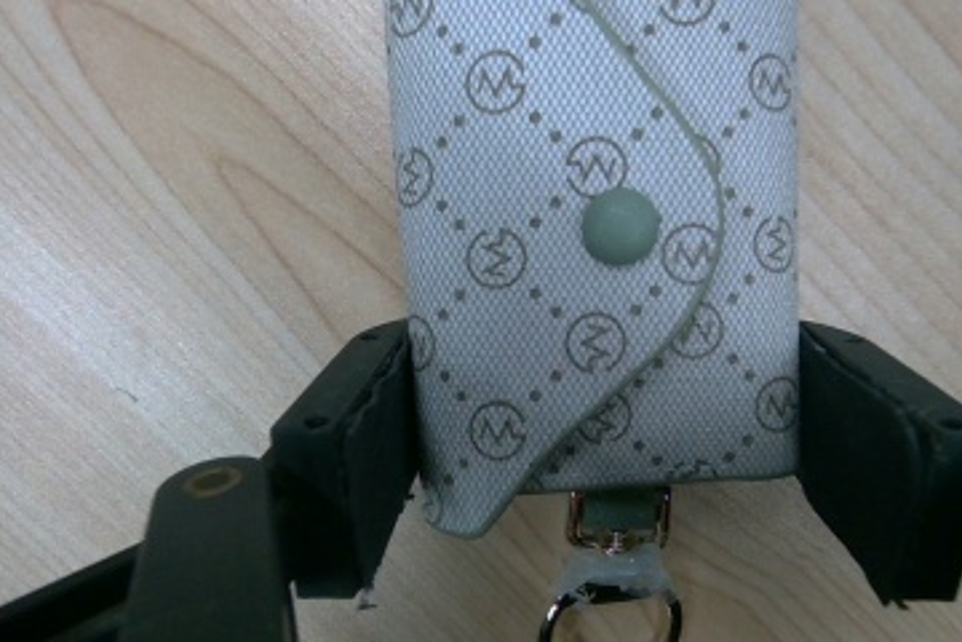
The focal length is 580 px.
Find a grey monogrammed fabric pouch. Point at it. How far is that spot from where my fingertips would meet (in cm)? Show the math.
Where the fingertips would meet: at (600, 354), depth ~ 11.2 cm
Grey monogrammed fabric pouch: at (607, 370), depth ~ 7.3 cm
Ahead = object depth - fingertip depth = 7.3 - 11.2 = -3.9 cm
Right of the fingertips ~ -0.2 cm
Down from the fingertips ~ 0.0 cm
Distance = sqrt(ahead**2 + right**2 + down**2) = sqrt((-3.9)**2 + (-0.2)**2 + 0.0**2) = 3.9 cm
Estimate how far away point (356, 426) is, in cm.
6.6
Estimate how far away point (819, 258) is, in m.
0.107
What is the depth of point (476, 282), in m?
0.073
